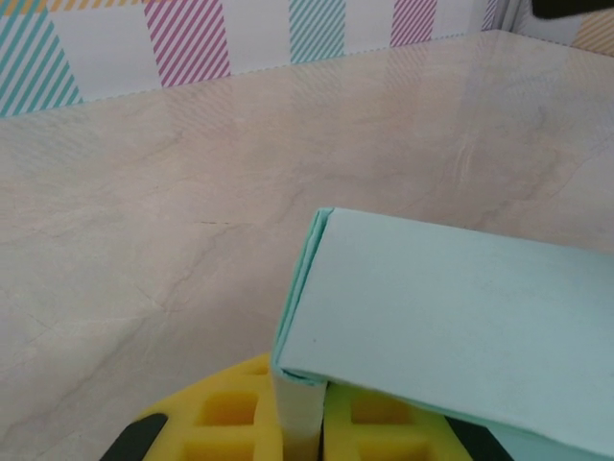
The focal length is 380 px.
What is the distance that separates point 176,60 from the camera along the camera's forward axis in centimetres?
43.8

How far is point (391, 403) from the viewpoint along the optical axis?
0.215ft

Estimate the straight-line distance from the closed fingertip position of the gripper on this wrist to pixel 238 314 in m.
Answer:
0.094

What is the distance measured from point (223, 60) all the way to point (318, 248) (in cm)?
46.2

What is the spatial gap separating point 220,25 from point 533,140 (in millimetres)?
359

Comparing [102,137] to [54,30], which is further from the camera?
[54,30]

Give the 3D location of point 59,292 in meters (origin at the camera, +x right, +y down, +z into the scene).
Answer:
(-0.124, 0.031, 0.192)

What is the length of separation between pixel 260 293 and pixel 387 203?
11.0 centimetres

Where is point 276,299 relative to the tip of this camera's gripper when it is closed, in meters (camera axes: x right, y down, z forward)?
(-0.013, -0.002, 0.096)

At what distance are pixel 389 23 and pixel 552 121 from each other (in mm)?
314

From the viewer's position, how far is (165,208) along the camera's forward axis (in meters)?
0.246

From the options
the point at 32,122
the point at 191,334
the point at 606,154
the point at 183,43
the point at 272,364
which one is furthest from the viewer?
the point at 183,43

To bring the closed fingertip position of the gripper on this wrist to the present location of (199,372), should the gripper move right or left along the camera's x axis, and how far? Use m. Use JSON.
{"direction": "left", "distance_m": 0.044}

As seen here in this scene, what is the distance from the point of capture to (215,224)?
0.766 feet

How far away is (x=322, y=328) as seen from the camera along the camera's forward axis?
56mm

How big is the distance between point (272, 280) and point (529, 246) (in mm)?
142

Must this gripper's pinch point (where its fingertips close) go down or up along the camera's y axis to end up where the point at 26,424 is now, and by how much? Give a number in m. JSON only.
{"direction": "down", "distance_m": 0.038}

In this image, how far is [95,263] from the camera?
8.17 inches

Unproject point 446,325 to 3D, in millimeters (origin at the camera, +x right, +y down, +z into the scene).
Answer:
(22, 14, 57)

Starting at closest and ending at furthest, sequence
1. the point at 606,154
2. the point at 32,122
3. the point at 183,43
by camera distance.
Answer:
the point at 606,154
the point at 32,122
the point at 183,43

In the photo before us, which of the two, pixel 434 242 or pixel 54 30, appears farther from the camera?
pixel 54 30

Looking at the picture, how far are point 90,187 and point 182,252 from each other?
10.6 centimetres

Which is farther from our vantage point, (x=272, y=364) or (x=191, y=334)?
(x=191, y=334)

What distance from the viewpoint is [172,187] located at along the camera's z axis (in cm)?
26.6

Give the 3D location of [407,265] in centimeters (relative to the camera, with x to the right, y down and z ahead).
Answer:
(1.9, 0.6, 6.6)

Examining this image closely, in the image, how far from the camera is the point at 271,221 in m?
0.236

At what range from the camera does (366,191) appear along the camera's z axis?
260 millimetres
